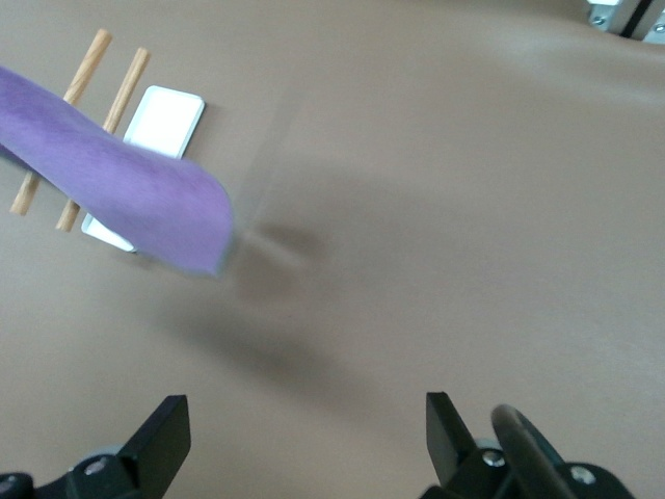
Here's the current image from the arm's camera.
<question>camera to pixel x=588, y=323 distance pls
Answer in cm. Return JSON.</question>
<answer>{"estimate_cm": 38.9}</answer>
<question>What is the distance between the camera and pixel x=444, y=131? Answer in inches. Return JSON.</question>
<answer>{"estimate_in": 18.7}</answer>
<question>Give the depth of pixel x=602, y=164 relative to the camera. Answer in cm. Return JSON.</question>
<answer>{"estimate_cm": 42.0}</answer>
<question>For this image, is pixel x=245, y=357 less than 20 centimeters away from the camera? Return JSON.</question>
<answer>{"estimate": false}</answer>
